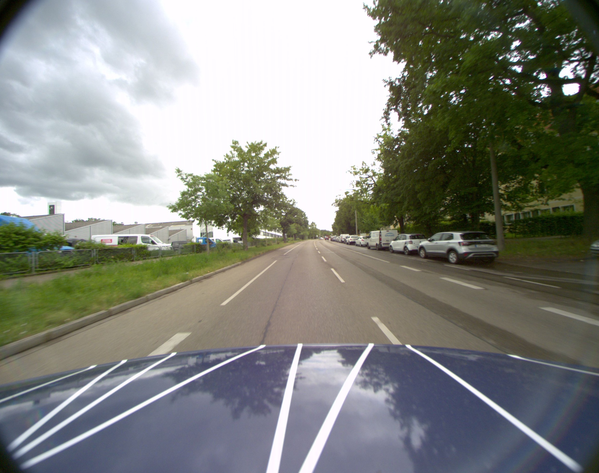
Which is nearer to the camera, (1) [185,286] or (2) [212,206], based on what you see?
(1) [185,286]

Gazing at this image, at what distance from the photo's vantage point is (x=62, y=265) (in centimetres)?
956

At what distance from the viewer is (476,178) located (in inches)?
608

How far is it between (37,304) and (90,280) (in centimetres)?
234

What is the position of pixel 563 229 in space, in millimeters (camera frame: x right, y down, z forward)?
(20420, -728, 16321)

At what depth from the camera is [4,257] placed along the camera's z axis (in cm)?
799

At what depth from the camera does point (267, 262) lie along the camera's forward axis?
1453cm

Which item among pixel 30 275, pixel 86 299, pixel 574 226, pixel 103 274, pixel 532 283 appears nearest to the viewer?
pixel 86 299

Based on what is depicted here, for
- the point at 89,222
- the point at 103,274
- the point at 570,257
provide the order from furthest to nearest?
the point at 89,222
the point at 570,257
the point at 103,274

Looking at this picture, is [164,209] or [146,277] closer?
[146,277]

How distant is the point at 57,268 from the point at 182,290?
764 cm

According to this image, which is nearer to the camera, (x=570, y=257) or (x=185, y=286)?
(x=185, y=286)

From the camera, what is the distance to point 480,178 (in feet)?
52.2

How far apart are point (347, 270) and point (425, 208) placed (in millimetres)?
11577

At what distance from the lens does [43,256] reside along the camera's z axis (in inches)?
386

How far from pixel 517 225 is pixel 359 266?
19.2 metres

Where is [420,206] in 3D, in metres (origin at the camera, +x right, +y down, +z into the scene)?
(10.64, -2.92, 18.77)

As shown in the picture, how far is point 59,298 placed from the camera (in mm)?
5156

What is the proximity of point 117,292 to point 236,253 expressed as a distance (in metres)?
11.7

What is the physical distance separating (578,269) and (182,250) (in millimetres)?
24268

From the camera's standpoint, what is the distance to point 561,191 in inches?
397

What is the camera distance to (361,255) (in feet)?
58.5

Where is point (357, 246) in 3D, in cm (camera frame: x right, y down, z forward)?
(832, 109, 3101)
